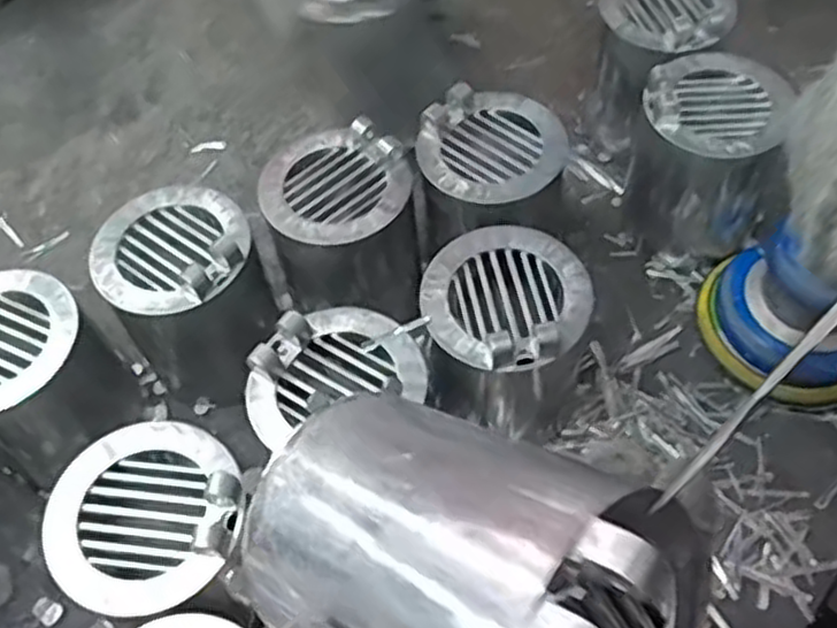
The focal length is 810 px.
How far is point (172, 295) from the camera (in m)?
0.44
